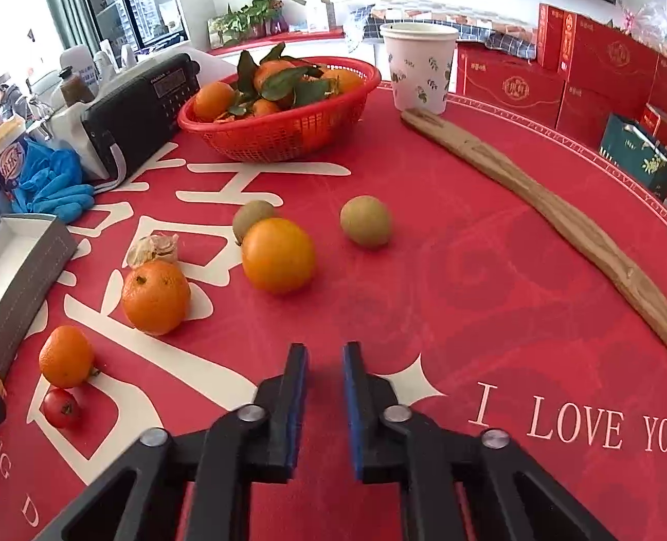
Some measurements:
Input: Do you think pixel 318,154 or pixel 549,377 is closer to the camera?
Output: pixel 549,377
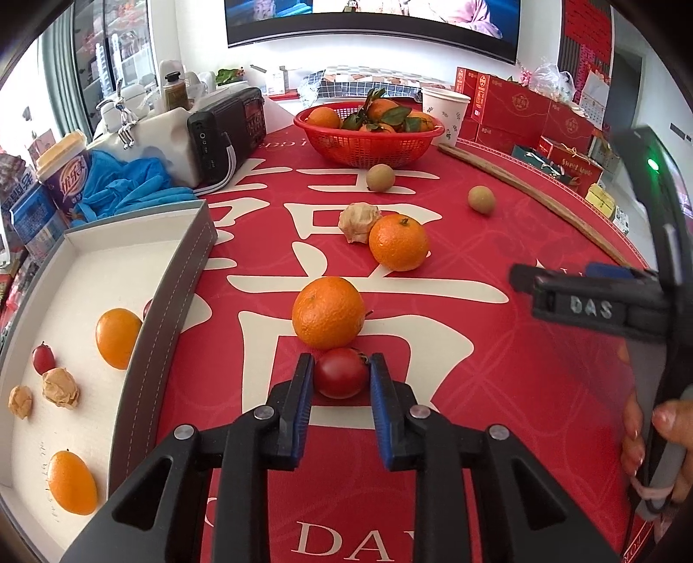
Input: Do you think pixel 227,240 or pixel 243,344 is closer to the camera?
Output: pixel 243,344
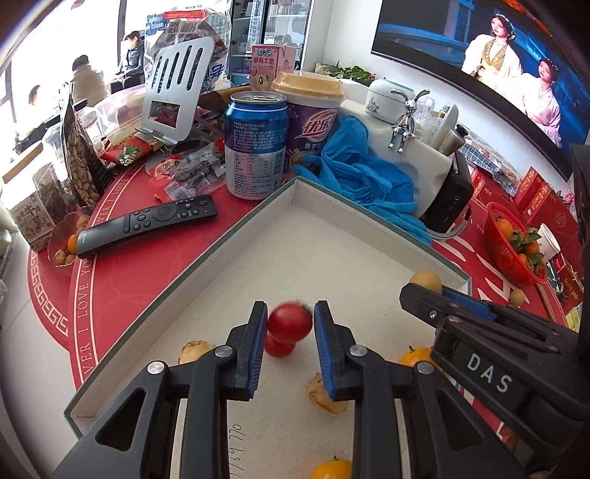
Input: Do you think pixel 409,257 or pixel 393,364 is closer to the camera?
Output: pixel 393,364
